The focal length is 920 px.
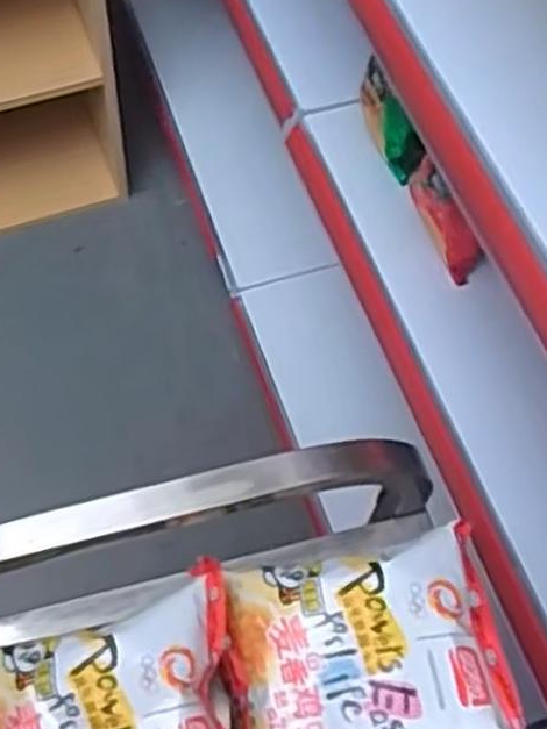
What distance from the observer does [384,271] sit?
113.3 centimetres

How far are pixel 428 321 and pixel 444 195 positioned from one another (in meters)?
0.213

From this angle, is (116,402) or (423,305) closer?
(423,305)

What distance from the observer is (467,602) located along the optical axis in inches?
23.76

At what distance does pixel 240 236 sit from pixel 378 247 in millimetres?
420

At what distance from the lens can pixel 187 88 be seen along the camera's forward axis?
5.447 feet

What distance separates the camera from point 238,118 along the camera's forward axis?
1.620 meters

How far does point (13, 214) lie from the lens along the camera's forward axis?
1.668 meters

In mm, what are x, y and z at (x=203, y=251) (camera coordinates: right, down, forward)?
(-133, -212, 1693)

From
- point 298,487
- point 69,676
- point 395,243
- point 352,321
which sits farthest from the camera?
point 352,321

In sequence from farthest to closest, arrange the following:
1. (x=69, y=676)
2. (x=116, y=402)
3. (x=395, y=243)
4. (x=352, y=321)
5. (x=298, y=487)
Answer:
(x=116, y=402) → (x=352, y=321) → (x=395, y=243) → (x=298, y=487) → (x=69, y=676)

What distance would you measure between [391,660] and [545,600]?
0.505m

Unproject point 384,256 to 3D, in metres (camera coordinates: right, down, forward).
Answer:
(0.133, -0.133, 1.126)

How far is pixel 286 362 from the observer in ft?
4.772

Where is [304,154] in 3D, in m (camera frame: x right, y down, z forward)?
(0.037, -0.260, 1.121)

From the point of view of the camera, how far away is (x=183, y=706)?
1.773 ft

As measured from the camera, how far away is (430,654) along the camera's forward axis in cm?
56.6

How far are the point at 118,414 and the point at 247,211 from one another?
0.424 meters

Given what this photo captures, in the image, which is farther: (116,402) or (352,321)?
(116,402)

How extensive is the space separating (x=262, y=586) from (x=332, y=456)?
9.6 centimetres

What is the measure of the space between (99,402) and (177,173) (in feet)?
1.547

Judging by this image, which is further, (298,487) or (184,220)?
(184,220)

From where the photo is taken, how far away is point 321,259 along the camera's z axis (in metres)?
1.453
